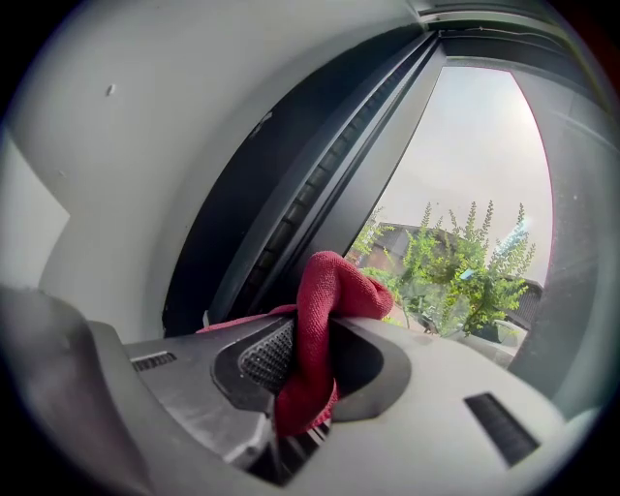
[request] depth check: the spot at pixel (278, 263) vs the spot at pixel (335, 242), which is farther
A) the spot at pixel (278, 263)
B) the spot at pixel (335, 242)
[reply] B)
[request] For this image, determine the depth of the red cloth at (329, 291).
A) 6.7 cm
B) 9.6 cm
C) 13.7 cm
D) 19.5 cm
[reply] B)
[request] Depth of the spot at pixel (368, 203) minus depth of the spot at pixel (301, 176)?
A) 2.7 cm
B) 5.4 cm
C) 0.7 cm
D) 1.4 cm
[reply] B)
